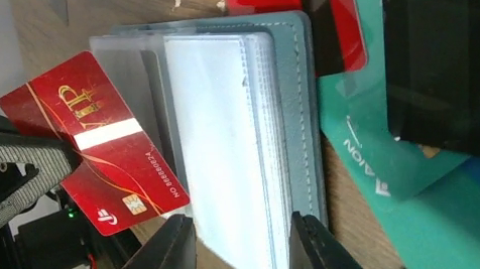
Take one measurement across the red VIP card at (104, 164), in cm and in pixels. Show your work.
Actual size ≈ 8.4 cm
Edges: (42, 75), (143, 220)
Size in the image = √((143 - 42)² + (220 - 75)²) = 177 px
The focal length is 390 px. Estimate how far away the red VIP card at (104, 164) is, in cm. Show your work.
Distance = focal length × actual size / size in the image = 390 × 8.4 / 177 = 18.5 cm
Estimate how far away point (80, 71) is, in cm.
16.8
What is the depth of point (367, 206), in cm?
11.3
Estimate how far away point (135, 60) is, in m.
0.183
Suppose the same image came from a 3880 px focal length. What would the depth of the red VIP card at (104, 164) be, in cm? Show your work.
Distance = focal length × actual size / size in the image = 3880 × 8.4 / 177 = 184.1 cm
